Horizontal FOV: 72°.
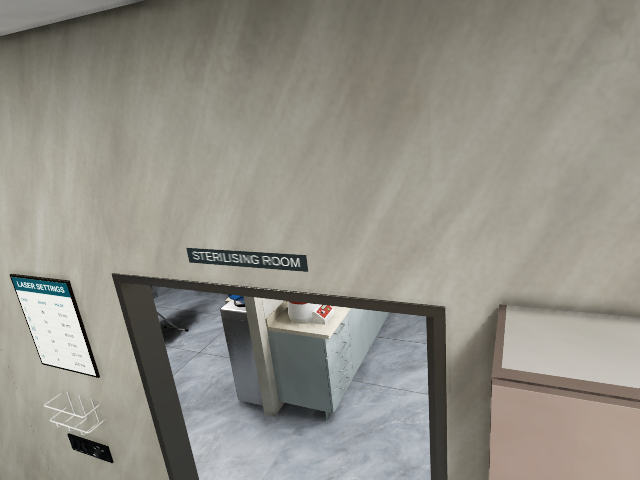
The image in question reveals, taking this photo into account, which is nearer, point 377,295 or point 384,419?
point 377,295

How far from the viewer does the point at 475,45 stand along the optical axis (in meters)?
0.866

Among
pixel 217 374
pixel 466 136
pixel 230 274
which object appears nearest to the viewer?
pixel 466 136

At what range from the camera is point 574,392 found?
2.395 feet

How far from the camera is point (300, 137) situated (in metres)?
1.085

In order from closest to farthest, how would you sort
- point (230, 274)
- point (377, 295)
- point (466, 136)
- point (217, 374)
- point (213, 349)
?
point (466, 136), point (377, 295), point (230, 274), point (217, 374), point (213, 349)

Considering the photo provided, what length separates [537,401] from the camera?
74.5 cm

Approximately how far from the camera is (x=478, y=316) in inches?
41.57

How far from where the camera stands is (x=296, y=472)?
10.697 feet

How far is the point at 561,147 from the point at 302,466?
3.150 meters

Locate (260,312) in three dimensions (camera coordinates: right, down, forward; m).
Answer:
(-0.485, 0.591, 3.563)

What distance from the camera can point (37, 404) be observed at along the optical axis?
6.962 ft

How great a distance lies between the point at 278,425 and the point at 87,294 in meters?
2.555

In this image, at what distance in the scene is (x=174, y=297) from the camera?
646.2 centimetres

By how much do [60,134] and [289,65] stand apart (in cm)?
86.8

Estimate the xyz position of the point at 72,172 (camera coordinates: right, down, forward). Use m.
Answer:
(-0.827, -0.226, 1.462)

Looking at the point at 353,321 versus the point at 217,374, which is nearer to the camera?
the point at 353,321

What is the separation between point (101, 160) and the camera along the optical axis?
1.388 meters

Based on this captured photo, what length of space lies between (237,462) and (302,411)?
708 millimetres

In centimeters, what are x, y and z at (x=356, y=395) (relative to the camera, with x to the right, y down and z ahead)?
(33.4, 142.2, 400.1)

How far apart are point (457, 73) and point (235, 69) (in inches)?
21.16

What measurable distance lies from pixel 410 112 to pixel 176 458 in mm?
1707

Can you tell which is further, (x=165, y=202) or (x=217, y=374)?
(x=217, y=374)
